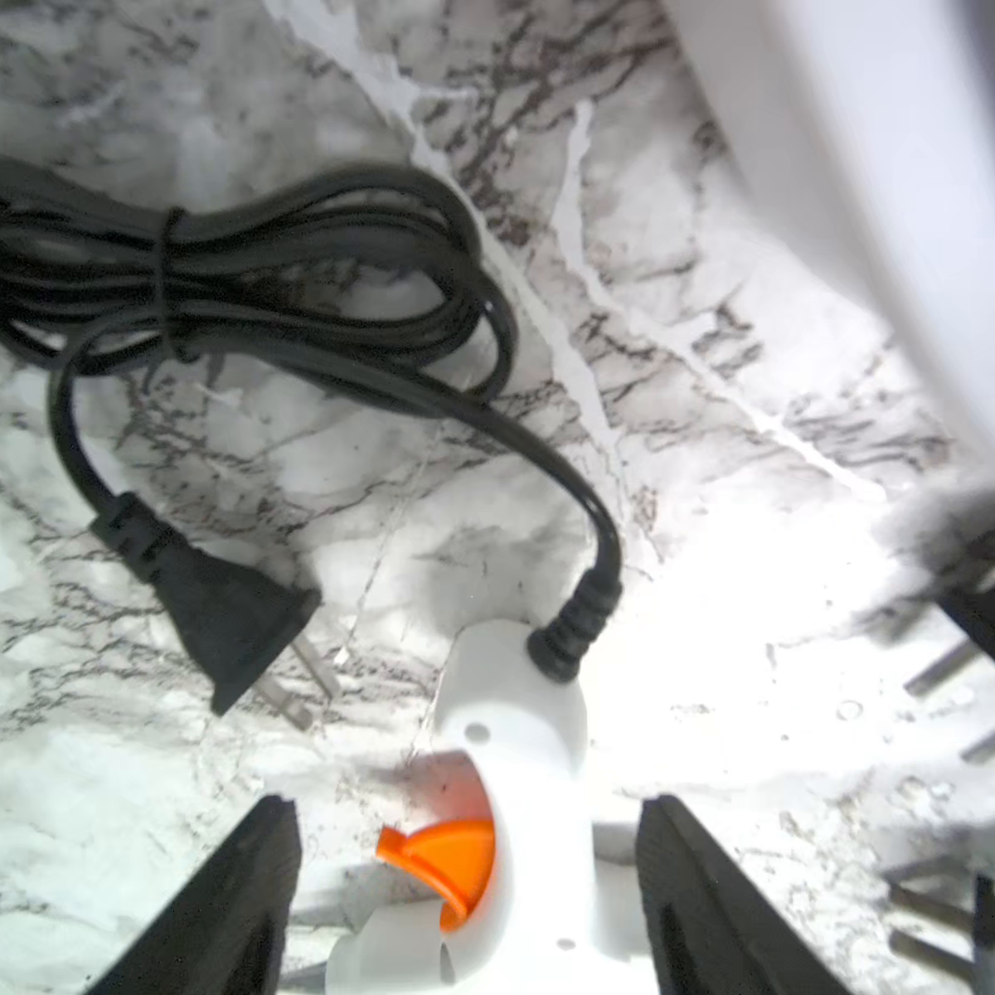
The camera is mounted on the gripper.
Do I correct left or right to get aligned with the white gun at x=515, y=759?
right

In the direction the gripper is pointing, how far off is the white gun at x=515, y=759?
approx. 1.0 cm

